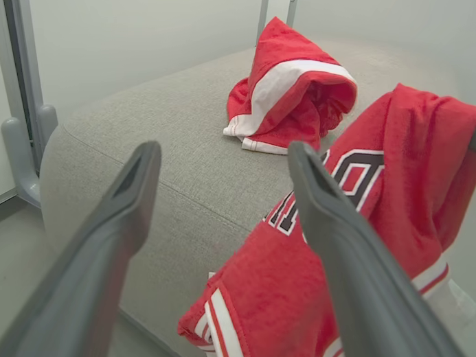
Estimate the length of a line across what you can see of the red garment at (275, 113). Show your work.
True size ≈ 14.0 cm
Endpoints: (251, 149), (321, 49)
Size in pixels = √((321 - 251)² + (149 - 49)²) = 122 px
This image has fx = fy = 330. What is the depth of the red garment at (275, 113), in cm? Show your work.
Depth = focal length × true size / size in pixels = 330 × 14.0 / 122 = 37.9 cm
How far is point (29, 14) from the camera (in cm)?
62.9
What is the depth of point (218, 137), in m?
0.422
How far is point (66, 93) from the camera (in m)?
0.765
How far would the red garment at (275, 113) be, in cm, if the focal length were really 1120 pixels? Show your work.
Depth = focal length × true size / size in pixels = 1120 × 14.0 / 122 = 128.5 cm
